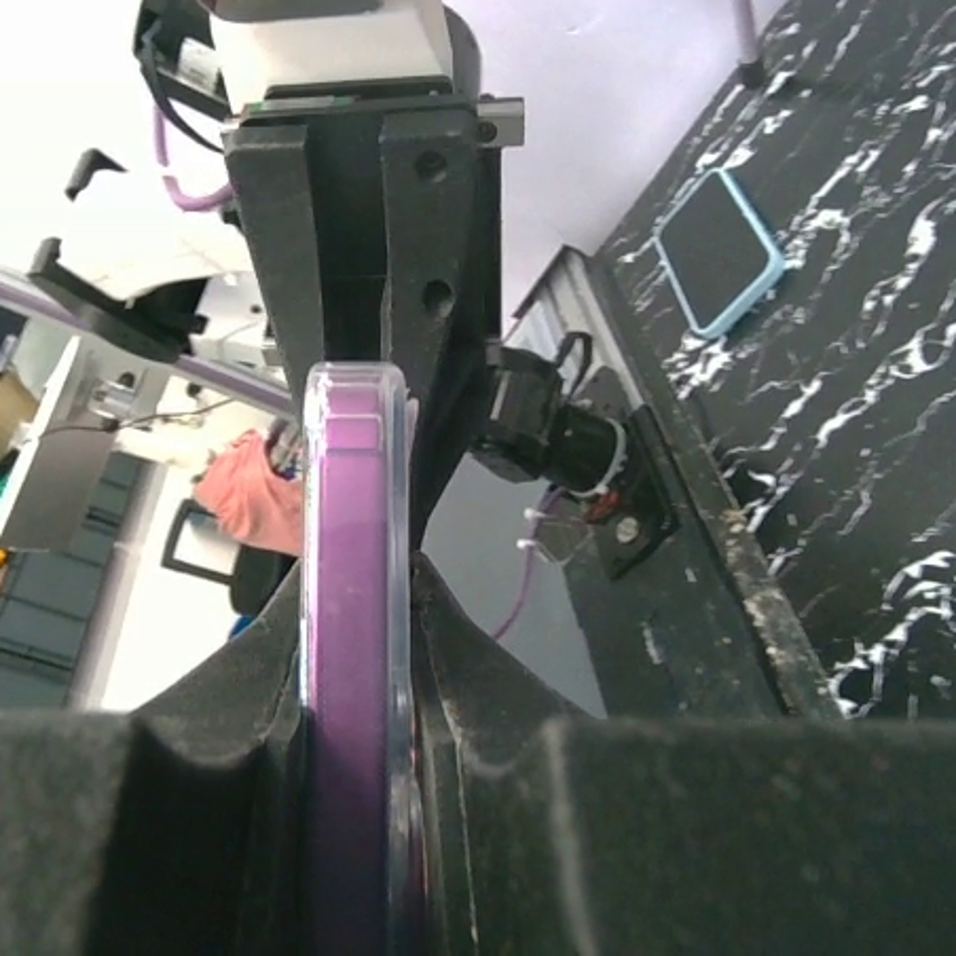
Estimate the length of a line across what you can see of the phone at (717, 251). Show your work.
Real size ≈ 8.2 cm
Edge pixels: (671, 283), (762, 222)
Apparent size = √((762 − 671)² + (283 − 222)²) = 110 px
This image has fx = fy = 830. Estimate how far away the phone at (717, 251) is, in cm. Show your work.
Depth = focal length × real size / apparent size = 830 × 8.2 / 110 = 61.9 cm
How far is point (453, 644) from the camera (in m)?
0.098
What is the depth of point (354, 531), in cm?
8.6
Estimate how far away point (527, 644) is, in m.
0.667
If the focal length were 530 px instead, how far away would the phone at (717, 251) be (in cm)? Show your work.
Depth = focal length × real size / apparent size = 530 × 8.2 / 110 = 39.5 cm
